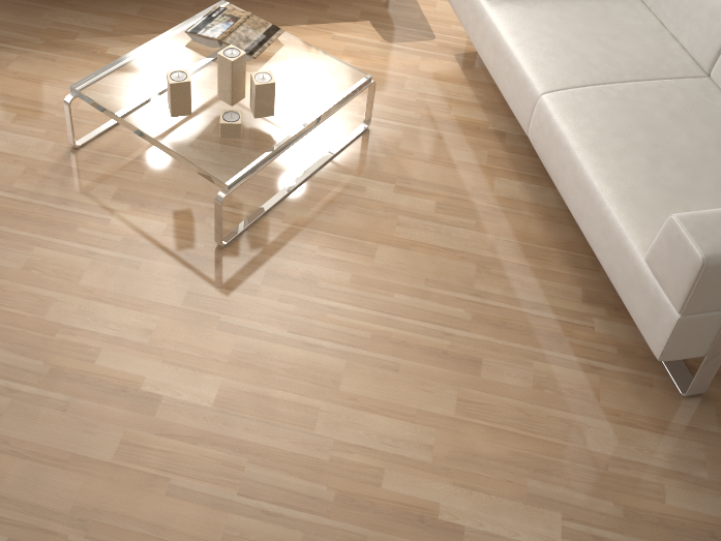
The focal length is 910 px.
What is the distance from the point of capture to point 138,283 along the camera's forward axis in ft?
8.83

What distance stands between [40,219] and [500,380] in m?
1.46

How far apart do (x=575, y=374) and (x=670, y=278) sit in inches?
17.9

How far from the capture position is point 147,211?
2.88 metres

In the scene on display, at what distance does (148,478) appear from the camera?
2.32m

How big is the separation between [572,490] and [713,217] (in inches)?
29.9

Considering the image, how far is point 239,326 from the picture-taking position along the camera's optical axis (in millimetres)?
2631

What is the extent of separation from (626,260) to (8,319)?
1702 mm

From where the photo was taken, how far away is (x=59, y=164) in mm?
2977

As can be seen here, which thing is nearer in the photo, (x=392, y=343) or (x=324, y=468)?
(x=324, y=468)

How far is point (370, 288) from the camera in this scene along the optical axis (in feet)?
9.09

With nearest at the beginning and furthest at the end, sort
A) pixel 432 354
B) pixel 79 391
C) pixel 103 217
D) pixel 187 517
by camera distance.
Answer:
pixel 187 517, pixel 79 391, pixel 432 354, pixel 103 217

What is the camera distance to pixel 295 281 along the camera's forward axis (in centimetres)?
276

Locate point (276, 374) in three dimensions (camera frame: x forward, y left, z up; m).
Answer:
(2.54, 0.23, -0.27)

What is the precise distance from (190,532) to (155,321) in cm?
61

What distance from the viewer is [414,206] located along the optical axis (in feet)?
9.89

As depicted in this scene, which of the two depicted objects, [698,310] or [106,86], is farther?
[106,86]

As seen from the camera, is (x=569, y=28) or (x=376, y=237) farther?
(x=569, y=28)

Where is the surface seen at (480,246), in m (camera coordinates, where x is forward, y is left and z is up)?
(2.93, -0.38, 0.08)

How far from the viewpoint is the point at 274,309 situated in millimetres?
2681

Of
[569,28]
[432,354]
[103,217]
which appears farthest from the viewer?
[569,28]

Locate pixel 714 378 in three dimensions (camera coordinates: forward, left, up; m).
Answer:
(2.69, -0.99, -0.29)

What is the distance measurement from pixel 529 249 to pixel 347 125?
80cm
